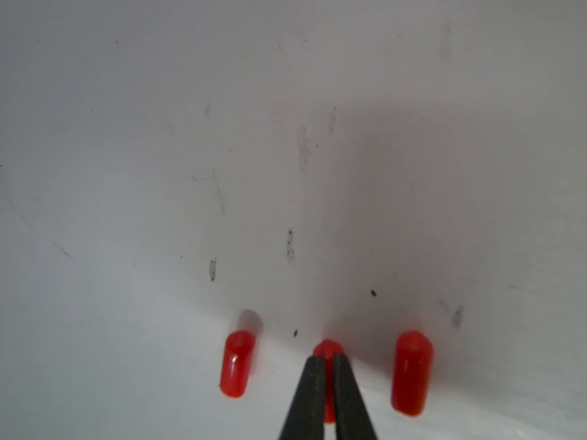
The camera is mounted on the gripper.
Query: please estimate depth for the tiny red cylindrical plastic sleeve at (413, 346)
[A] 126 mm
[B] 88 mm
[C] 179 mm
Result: [B] 88 mm
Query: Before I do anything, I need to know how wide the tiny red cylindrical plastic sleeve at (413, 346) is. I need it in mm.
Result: 11 mm
